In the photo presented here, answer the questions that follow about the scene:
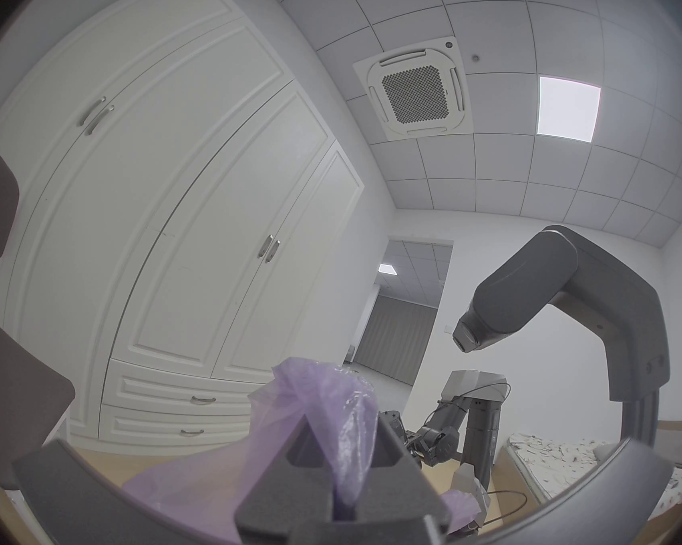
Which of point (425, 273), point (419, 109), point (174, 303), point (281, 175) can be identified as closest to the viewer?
point (174, 303)

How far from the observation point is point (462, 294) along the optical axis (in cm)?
218.6

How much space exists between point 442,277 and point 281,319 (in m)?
4.495

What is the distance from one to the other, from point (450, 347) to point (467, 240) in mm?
1358

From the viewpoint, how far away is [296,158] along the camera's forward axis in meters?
0.897

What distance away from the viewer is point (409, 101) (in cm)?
151.2

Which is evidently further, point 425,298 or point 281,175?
point 425,298

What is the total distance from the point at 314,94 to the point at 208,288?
1.835 metres

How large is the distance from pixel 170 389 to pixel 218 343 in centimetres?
26.6

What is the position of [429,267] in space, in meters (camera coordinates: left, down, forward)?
(-2.004, -0.123, 4.511)

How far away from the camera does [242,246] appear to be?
2.518 feet

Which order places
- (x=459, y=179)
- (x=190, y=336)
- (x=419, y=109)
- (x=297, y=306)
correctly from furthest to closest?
(x=459, y=179)
(x=419, y=109)
(x=297, y=306)
(x=190, y=336)

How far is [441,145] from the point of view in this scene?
6.050 feet

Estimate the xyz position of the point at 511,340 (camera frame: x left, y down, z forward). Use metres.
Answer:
(-1.769, 0.691, 1.701)

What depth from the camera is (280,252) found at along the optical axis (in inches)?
36.36

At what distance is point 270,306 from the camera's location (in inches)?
36.38

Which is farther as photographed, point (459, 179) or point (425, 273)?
point (425, 273)

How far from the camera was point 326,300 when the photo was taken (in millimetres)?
2135

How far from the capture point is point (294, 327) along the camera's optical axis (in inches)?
41.86

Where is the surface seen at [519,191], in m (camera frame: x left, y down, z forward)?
(-2.012, -0.942, 1.810)

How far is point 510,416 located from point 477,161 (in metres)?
2.637

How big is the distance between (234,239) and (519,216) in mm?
3095

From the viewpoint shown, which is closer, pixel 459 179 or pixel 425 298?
pixel 459 179
